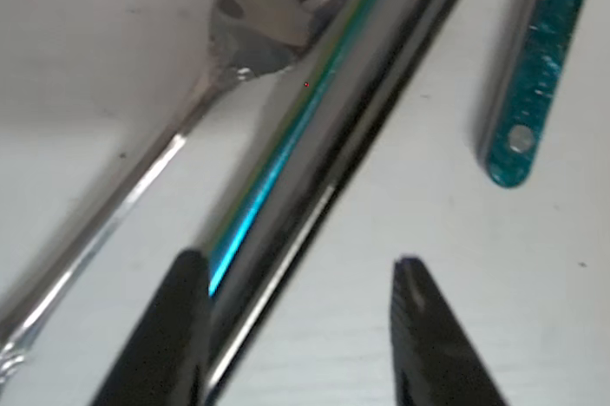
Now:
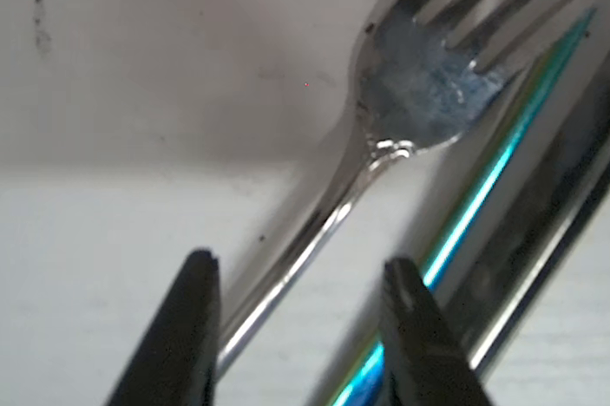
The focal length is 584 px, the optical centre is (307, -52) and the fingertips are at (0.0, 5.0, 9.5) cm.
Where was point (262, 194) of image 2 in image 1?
[124, 115]
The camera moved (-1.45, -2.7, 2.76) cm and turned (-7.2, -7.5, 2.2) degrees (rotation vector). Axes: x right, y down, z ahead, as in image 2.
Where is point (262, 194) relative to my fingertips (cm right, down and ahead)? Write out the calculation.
In image 1: (124, 115)
Lens distortion: small
Corrected for the turn = (124, 115) rotated by (7.2, 7.5, -2.2) degrees = (214, 39)
Disparity in y = 39 − 194 = -155 px
Pixels from centre = 39 − (-52) = 91 px
Depth = (focal length × move down − pixels from centre × move ahead) ÷ disparity = (584 × (-2.7) − 91 × 2.76) ÷ (-155) = (-1576.8 − 251.16) ÷ (-155) = -1827.96 ÷ (-155) = 11.8 cm
Right of the camera ≈ -0.9 cm
Down from the camera ≈ 4.7 cm
From the fingertips = (right, down, depth) − fingertips = (-0.9, 4.7, 11.8) − (0.0, 5.0, 9.5) = (-0.9, -0.3, 2.3) cm
Is that point where the fingertips would close? no
